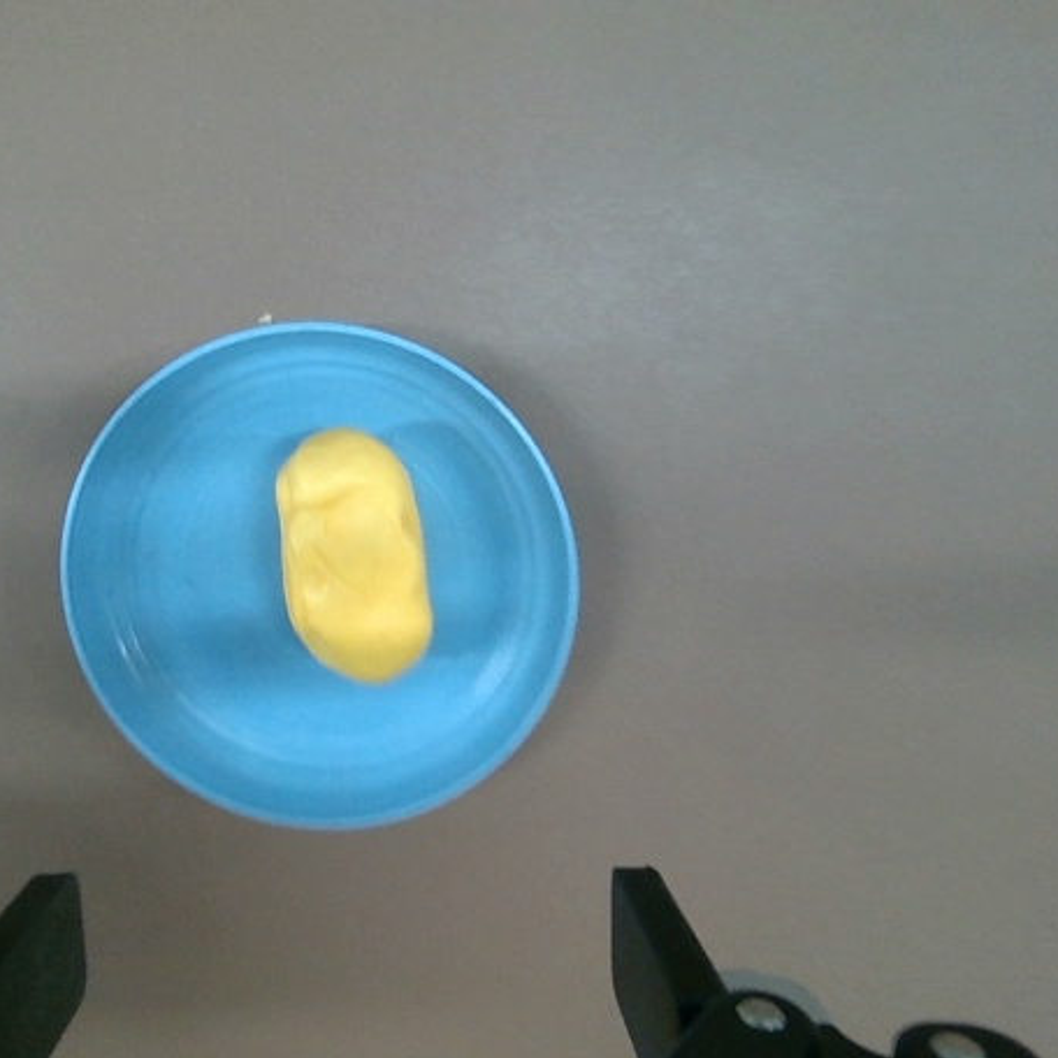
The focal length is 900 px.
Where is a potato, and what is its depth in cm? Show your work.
Location: (351, 553)
Edge pixels: (339, 428), (367, 684)
Apparent size = √((367 - 339)² + (684 - 428)²) = 258 px
Physical size ≈ 9.0 cm
Depth = focal length × physical size / apparent size = 900 × 9.0 / 258 = 31.4 cm
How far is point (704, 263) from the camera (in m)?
0.331
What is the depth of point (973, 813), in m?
0.370
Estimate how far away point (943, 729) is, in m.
0.363
